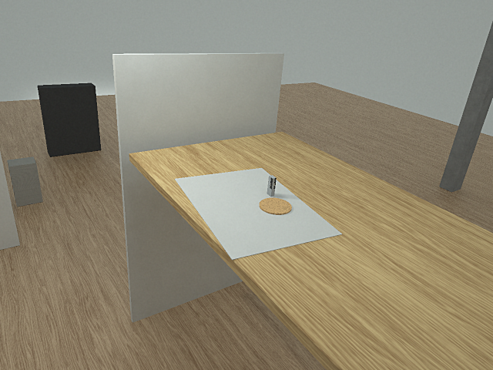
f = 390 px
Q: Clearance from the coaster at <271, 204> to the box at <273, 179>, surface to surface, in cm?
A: 1.2 centimeters
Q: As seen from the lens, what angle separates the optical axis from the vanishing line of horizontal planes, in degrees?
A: 26°
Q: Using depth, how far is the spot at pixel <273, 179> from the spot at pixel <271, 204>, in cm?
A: 7.3 centimeters
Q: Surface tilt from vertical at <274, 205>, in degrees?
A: 90°
